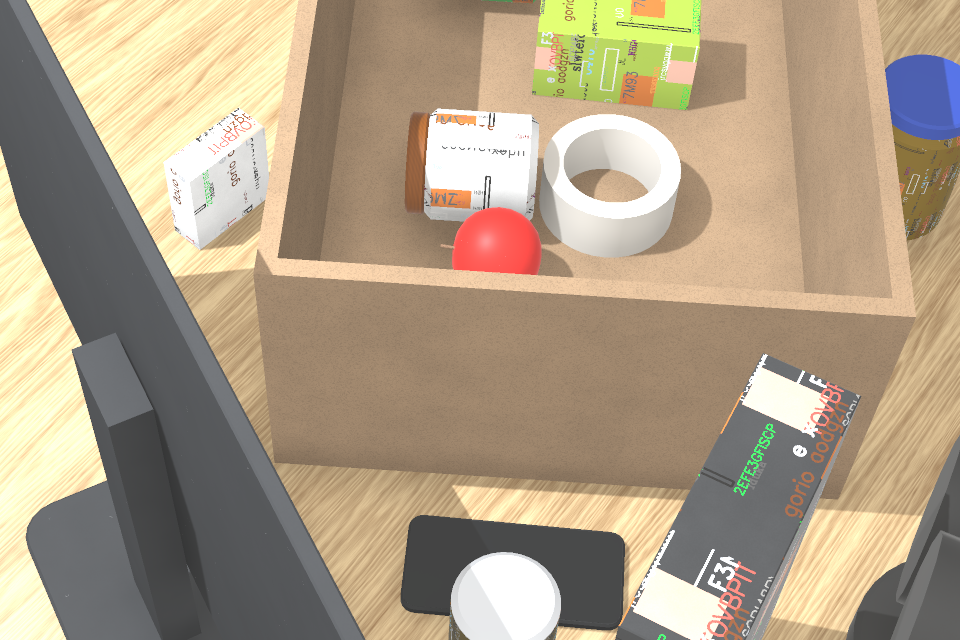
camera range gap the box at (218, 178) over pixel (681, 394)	16.6 cm.
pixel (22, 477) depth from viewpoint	117.1 cm.
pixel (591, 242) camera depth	129.2 cm.
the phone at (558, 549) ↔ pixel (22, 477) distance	37.7 cm.
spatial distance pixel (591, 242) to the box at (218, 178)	28.8 cm.
